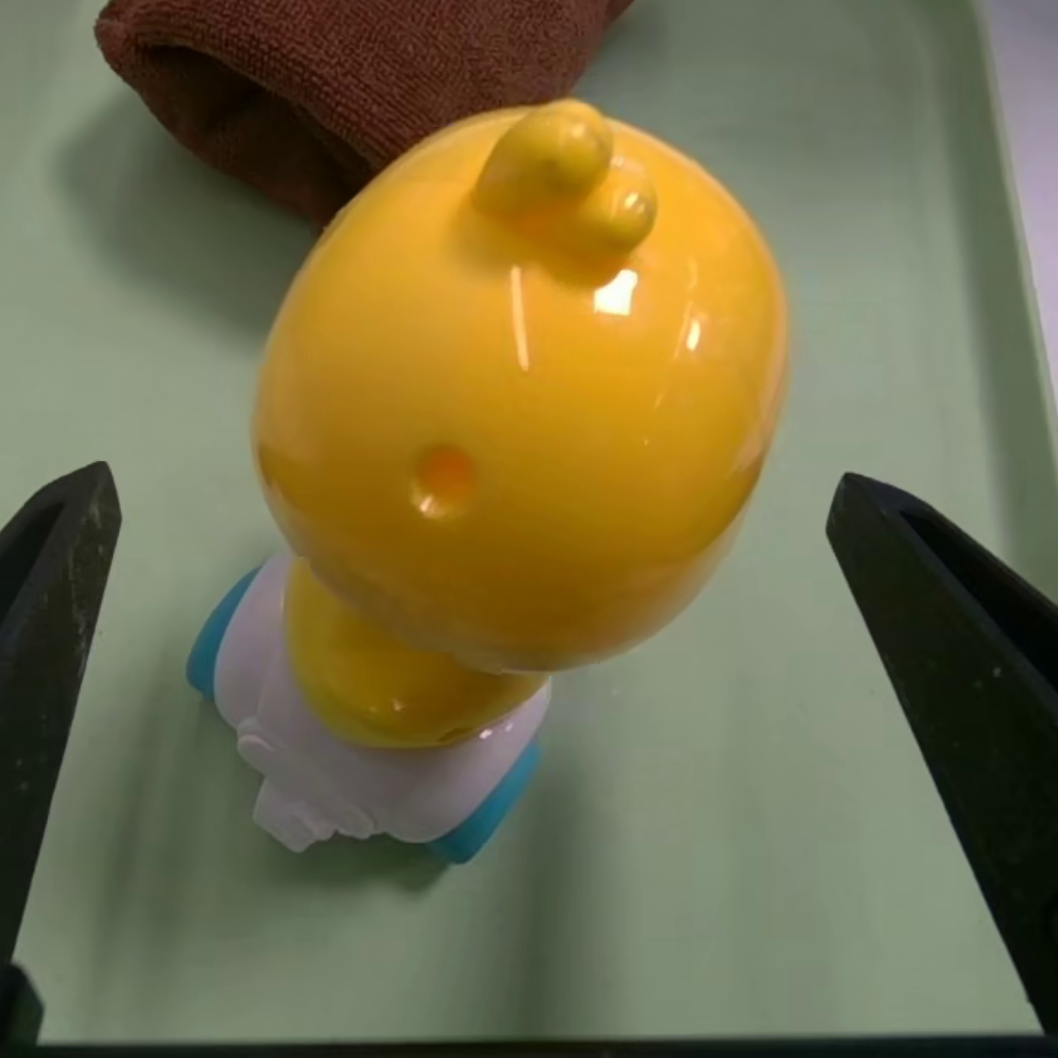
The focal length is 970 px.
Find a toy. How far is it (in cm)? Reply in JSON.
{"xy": [520, 415], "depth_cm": 7.4}
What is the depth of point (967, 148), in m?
0.24
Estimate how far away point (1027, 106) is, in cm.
25.1
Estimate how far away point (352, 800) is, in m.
0.14
